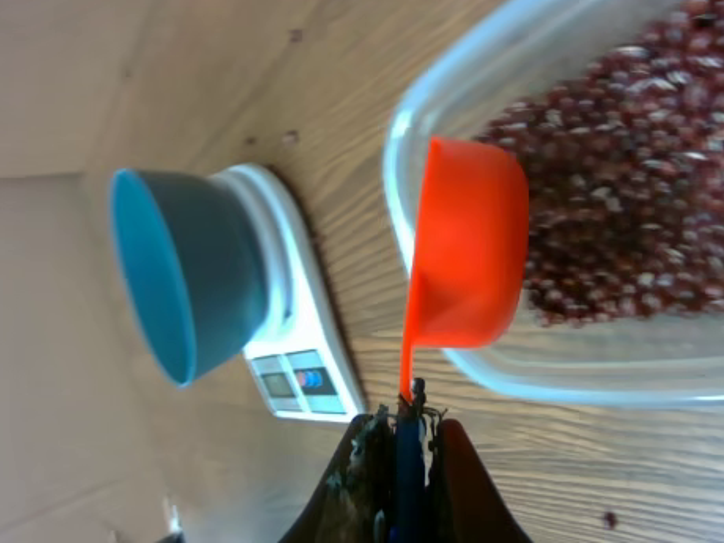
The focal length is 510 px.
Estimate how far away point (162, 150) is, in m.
0.61
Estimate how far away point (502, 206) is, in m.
0.14
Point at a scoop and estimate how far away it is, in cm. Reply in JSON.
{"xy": [471, 229], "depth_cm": 13.0}
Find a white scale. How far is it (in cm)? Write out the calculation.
Position in the image: (296, 354)
Opposite edges: (235, 168), (317, 419)
Apparent size = √((317 - 235)² + (419 - 168)²) = 264 px
True size ≈ 21.2 cm
Depth = focal length × true size / apparent size = 510 × 21.2 / 264 = 41.0 cm
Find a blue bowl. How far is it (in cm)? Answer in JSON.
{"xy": [188, 257], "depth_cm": 31.9}
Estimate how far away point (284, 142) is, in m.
0.39
